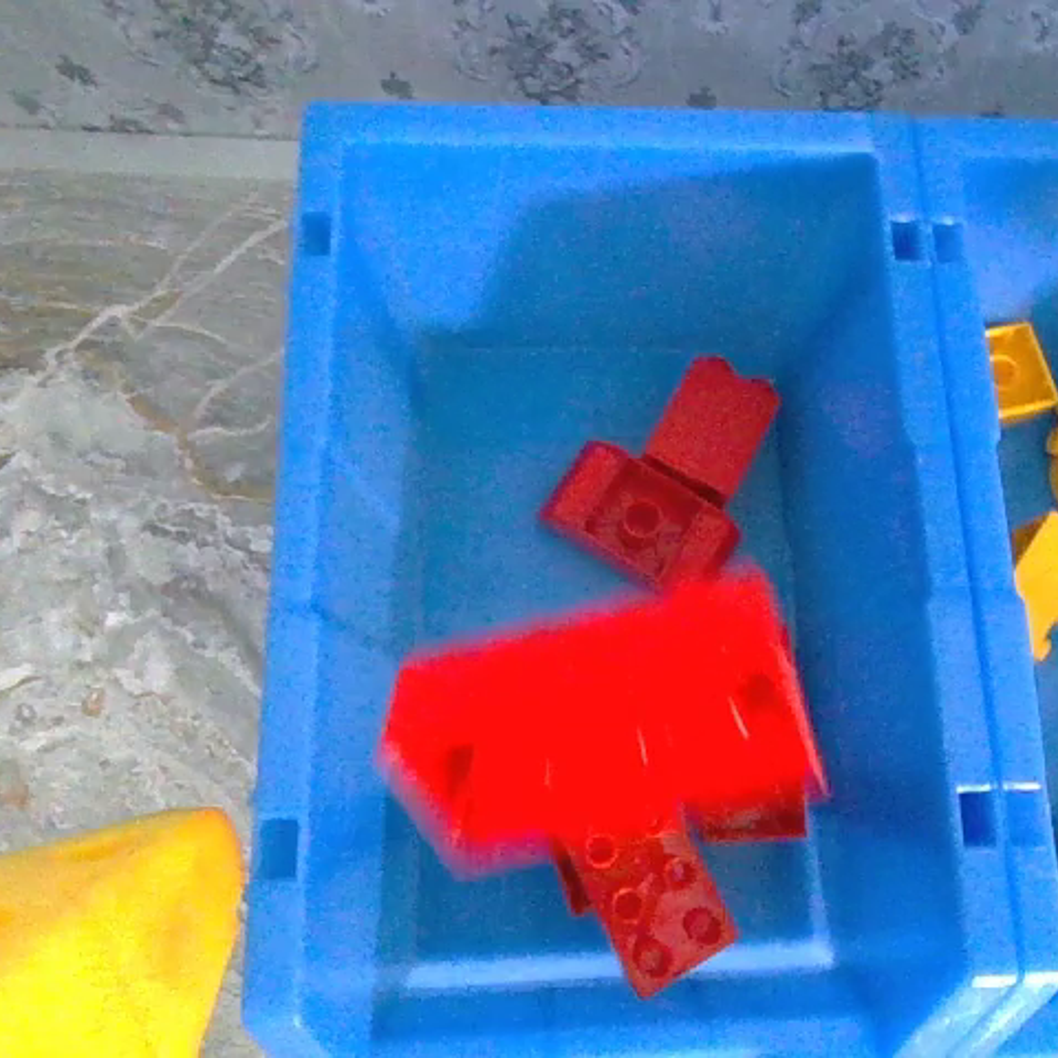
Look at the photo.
What's the minimum gripper opening that fits around the small red plastic brick seen at (655, 898)? Give it in cm.
=> About 3.1 cm
